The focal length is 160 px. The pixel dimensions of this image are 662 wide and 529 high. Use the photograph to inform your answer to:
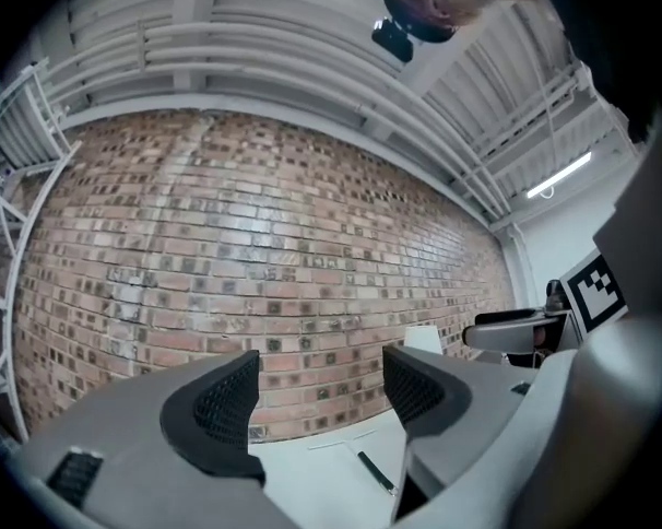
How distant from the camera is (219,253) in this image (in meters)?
0.49

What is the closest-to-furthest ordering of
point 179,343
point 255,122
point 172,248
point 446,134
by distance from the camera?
point 179,343
point 172,248
point 255,122
point 446,134

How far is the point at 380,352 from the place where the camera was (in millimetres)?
641

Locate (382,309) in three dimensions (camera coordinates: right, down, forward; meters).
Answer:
(0.234, 0.203, 0.714)

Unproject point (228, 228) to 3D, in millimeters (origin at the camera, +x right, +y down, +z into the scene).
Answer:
(-368, -131, 533)

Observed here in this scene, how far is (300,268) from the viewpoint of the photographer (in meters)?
0.61

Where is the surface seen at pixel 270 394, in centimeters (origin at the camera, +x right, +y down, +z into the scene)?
(-19.0, 41.5, 42.5)

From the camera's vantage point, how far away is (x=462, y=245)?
1384 millimetres

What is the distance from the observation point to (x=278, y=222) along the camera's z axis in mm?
627

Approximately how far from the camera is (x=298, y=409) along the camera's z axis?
0.44 meters

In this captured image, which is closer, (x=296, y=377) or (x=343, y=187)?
(x=296, y=377)

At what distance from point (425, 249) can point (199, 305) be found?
1.22m

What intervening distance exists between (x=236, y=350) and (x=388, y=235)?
872mm

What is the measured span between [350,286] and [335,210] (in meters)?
0.37

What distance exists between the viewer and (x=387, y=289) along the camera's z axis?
2.494ft

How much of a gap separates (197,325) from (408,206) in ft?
4.37

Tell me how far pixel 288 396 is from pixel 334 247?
23.18 inches

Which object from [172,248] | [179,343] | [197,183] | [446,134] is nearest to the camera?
[179,343]

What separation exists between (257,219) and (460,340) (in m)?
1.43

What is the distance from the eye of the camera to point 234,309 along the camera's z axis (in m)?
0.47

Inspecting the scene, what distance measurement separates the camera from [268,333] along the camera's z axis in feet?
1.60
